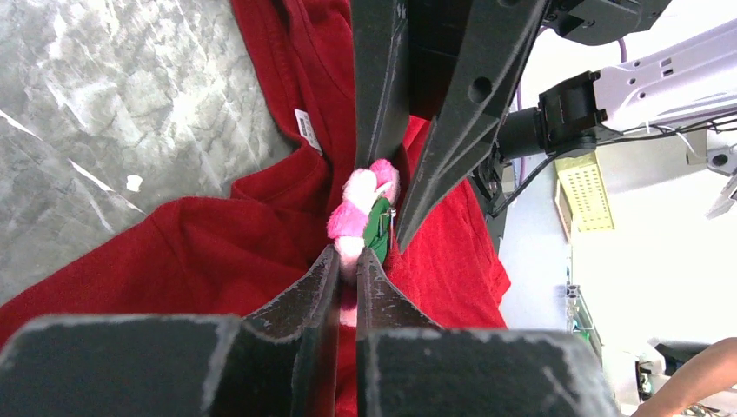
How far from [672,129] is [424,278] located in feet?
2.048

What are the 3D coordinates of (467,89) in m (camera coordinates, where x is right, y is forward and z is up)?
(0.037, 0.138, 0.045)

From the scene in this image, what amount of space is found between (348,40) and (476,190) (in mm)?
267

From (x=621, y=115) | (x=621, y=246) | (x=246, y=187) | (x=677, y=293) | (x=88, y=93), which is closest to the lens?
(x=88, y=93)

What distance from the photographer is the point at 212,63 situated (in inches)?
7.76

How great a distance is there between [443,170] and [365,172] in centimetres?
3.6

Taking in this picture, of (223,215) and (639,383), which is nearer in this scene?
(223,215)

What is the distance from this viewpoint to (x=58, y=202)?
13.8 cm

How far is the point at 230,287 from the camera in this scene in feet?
0.538

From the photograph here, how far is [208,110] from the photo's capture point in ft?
0.629

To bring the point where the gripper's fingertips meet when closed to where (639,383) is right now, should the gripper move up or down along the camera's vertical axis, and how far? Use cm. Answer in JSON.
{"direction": "down", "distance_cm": 38.4}

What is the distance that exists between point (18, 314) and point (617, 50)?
32.09 inches

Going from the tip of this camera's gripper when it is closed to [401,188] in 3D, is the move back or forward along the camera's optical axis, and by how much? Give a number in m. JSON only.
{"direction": "forward", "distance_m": 0.028}

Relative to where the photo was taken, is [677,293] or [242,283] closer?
[242,283]

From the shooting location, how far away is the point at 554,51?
674 millimetres

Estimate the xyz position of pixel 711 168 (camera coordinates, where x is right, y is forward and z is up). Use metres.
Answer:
(0.705, 0.760, 0.086)

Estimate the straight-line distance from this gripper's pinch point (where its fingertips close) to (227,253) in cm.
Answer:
5.7

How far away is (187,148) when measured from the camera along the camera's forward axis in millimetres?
181

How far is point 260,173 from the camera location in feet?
0.637

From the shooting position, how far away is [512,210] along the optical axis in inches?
22.16

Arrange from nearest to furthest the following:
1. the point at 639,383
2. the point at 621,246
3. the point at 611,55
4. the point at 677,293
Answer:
the point at 611,55 → the point at 639,383 → the point at 621,246 → the point at 677,293

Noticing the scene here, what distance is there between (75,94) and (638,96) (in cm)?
45.9

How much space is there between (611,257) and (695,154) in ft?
1.176

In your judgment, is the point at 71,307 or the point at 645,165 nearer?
the point at 71,307

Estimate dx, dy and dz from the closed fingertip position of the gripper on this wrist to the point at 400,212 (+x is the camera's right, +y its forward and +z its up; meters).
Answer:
(0.021, 0.018, 0.017)

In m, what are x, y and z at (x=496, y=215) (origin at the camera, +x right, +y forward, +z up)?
(0.163, 0.474, -0.006)

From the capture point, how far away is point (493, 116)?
0.556 feet
